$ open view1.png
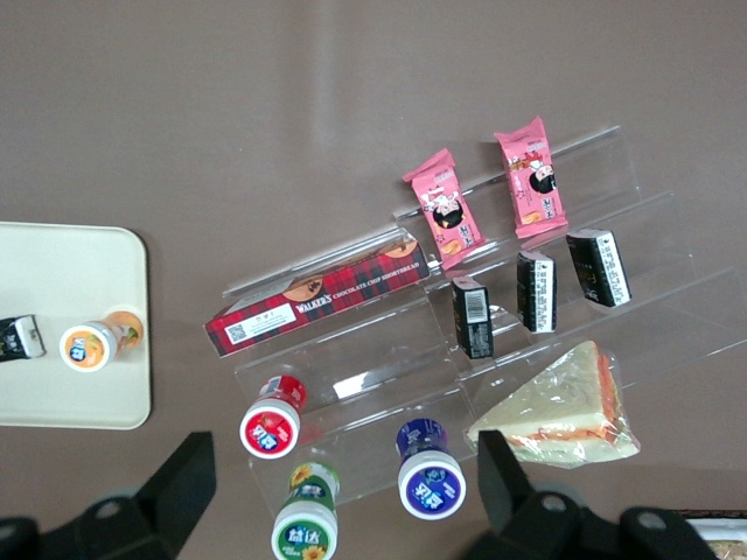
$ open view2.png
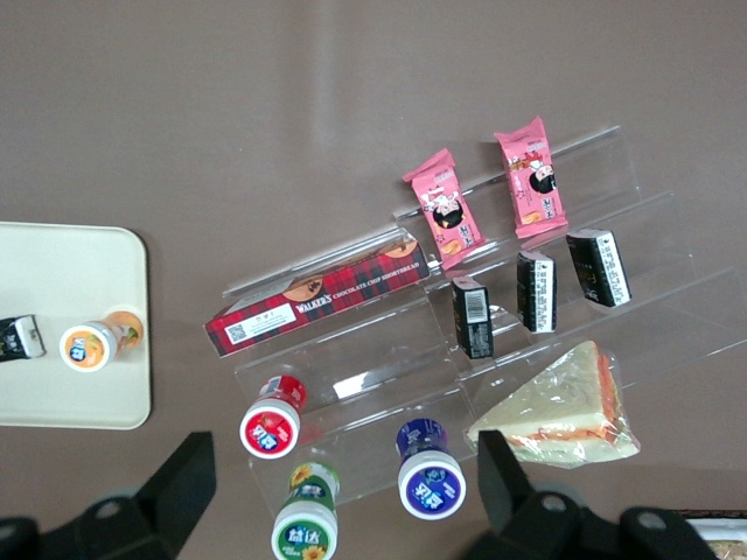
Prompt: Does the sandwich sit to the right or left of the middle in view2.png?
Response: right

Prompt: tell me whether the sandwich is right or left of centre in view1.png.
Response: right

